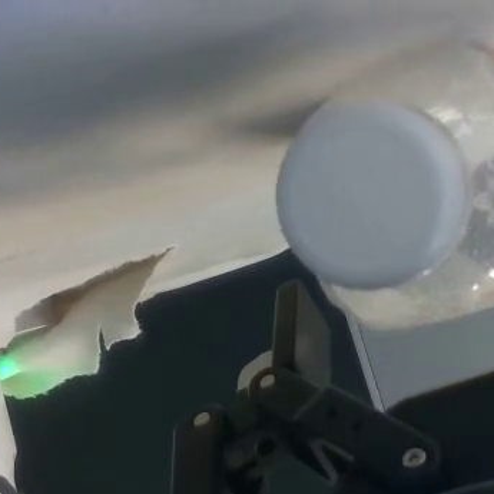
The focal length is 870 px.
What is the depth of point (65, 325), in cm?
60.6
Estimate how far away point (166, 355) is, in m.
1.149
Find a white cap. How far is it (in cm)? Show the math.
Location: (371, 178)
Edge pixels: (277, 202), (467, 189)
Size in the image = √((467 - 277)² + (202 - 189)²) = 190 px
Real size ≈ 3.3 cm
Distance from the camera = focal length × real size / size in the image = 870 × 3.3 / 190 = 15.1 cm
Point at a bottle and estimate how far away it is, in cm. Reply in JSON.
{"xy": [425, 196], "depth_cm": 14.3}
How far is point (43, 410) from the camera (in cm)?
116.0
